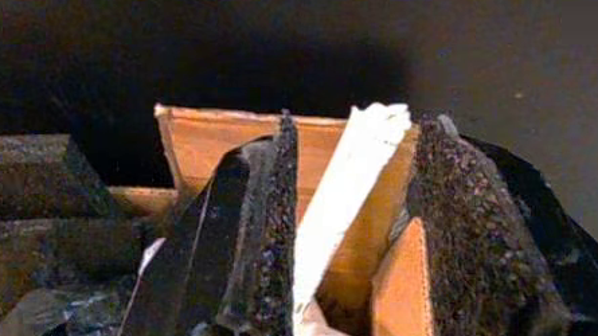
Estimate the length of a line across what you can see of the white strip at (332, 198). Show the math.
Actual size ≈ 2.5 cm
Edge pixels: (316, 189), (357, 213)
Size in the image = √((357 − 316)² + (213 − 189)²) = 48 px
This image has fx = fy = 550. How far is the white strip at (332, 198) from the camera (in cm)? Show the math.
Distance = focal length × actual size / size in the image = 550 × 2.5 / 48 = 28.6 cm
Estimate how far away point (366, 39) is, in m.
0.302
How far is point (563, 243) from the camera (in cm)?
6.7
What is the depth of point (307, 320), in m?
0.316
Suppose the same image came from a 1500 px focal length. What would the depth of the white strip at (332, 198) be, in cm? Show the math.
Distance = focal length × actual size / size in the image = 1500 × 2.5 / 48 = 78.1 cm
